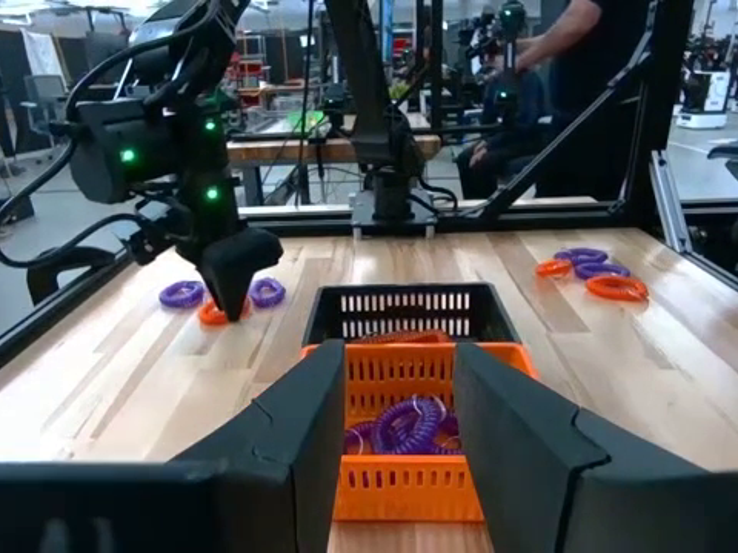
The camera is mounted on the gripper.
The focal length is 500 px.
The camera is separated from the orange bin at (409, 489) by 0.268 m.
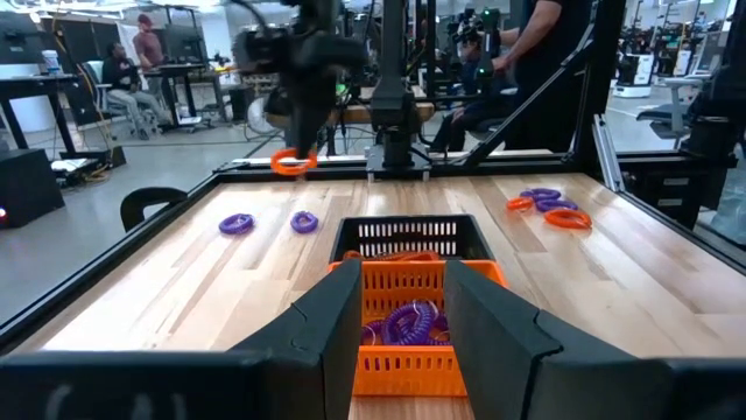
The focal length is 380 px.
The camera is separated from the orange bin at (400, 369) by 0.268 m.
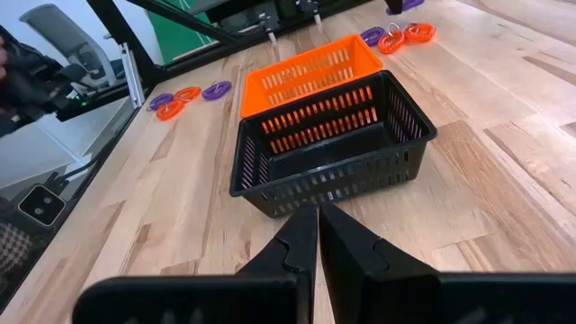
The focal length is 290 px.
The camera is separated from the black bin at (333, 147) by 0.303 m.
